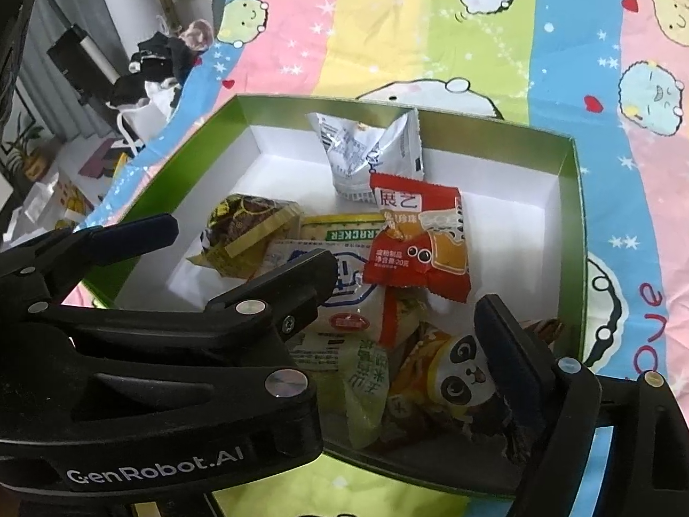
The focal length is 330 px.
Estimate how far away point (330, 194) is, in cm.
26.6
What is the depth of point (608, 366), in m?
0.146
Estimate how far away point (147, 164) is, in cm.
31.4
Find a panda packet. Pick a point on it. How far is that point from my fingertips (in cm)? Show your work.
Where the fingertips would meet: at (368, 300), depth: about 12.9 cm
Panda packet: at (358, 149), depth: about 21.7 cm
Forward = object depth - fingertip depth = 21.7 - 12.9 = 8.8 cm
Right of the fingertips: about -0.6 cm
Down from the fingertips: about -7.7 cm
Total distance = sqrt(forward^2 + right^2 + down^2) = sqrt(8.8^2 + (-0.6)^2 + (-7.7)^2) = 11.7 cm
